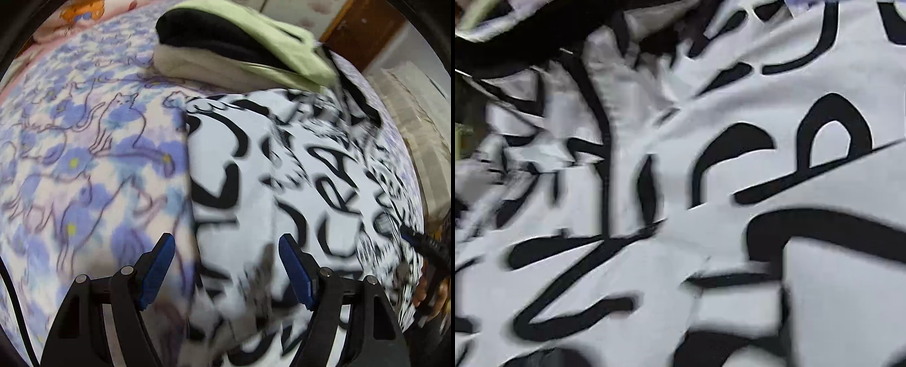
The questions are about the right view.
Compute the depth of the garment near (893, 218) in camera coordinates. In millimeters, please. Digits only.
140
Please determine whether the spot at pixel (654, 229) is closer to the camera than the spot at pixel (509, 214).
Yes
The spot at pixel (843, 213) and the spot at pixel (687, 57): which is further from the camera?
spot at pixel (687, 57)
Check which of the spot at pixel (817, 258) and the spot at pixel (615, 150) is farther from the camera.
spot at pixel (615, 150)
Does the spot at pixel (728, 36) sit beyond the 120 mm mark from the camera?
Yes
